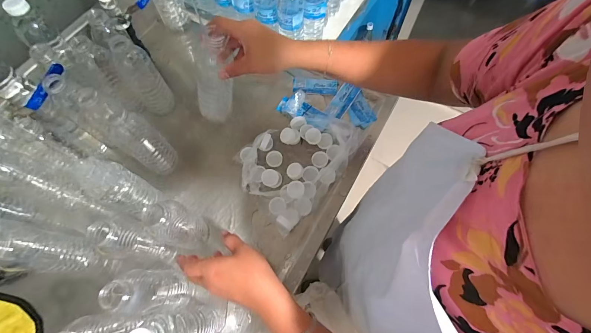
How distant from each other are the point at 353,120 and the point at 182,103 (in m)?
0.499

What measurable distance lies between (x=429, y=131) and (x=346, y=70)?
0.168m

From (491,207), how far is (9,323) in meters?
0.677

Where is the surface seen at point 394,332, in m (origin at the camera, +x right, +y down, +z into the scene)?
(0.085, 0.142, 0.244)

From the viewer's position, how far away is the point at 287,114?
0.584m

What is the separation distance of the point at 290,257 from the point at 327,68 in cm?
30.9

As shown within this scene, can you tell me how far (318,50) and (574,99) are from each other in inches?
11.33

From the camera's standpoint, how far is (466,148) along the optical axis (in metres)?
0.245

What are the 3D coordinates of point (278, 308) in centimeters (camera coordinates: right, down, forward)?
(-2.0, 16.2, 32.4)

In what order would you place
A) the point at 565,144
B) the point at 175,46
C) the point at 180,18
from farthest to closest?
1. the point at 175,46
2. the point at 180,18
3. the point at 565,144

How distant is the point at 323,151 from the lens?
0.557 meters

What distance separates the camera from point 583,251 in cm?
15.0

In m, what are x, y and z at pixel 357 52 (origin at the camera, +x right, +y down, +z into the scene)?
(0.088, -0.161, 0.404)

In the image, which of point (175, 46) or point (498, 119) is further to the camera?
point (175, 46)

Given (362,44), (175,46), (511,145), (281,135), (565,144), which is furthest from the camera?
(175,46)

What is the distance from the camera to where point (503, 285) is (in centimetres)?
17.5

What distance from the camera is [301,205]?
51.1 cm

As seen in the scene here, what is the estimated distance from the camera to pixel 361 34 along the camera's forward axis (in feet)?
4.848

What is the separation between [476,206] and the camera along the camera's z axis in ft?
0.702

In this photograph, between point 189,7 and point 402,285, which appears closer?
point 402,285

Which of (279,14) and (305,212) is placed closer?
(305,212)

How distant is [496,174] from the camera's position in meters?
0.212

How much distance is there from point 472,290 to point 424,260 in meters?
0.034
